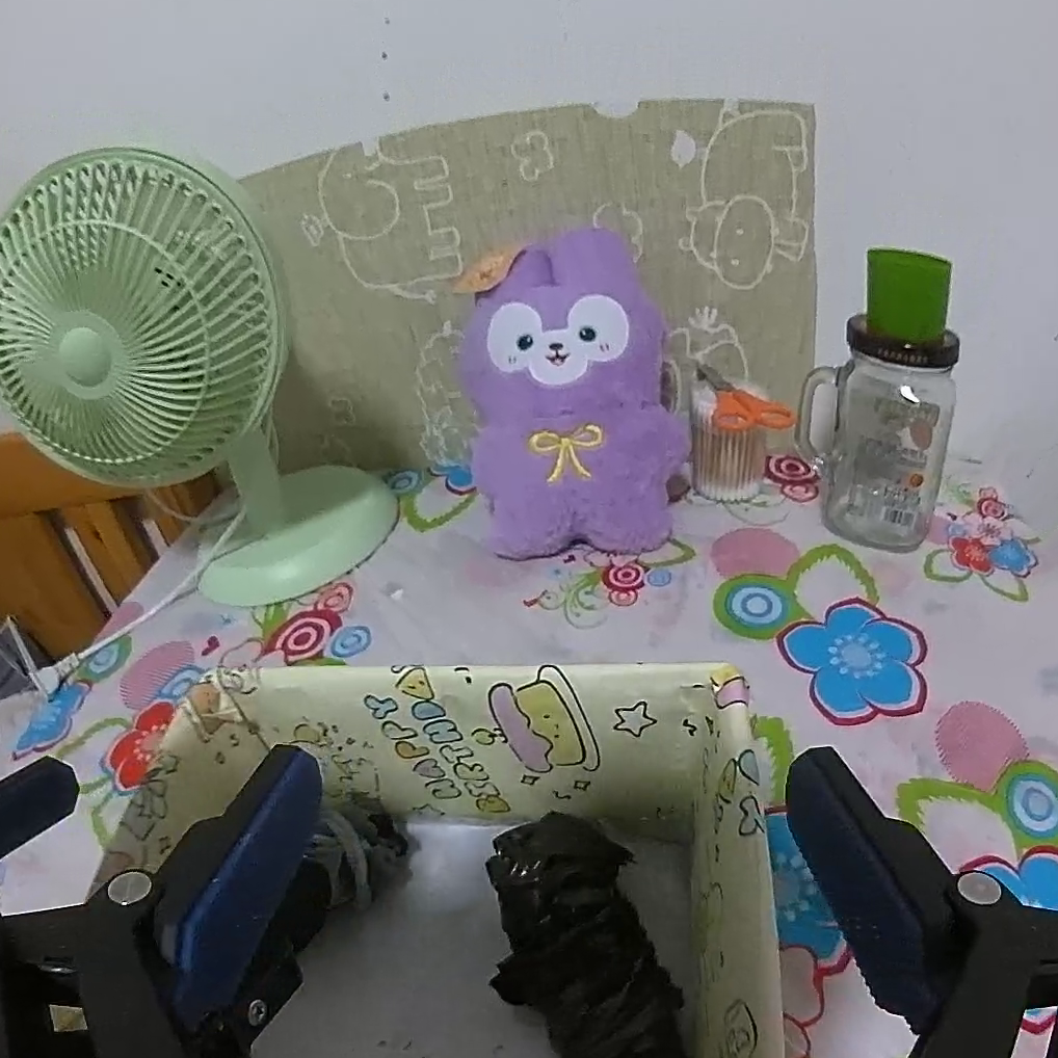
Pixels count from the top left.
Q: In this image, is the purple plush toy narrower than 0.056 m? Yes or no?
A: No.
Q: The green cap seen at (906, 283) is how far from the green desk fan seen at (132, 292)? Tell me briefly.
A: Best guess: 0.410 m.
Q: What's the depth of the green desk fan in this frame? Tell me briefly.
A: Around 0.248 m.
